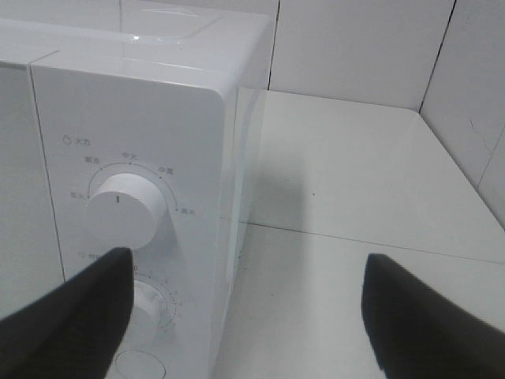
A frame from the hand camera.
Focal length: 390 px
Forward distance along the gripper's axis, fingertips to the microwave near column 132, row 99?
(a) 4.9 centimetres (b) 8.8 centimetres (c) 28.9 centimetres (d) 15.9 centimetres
b
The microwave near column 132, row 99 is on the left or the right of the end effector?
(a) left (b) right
a
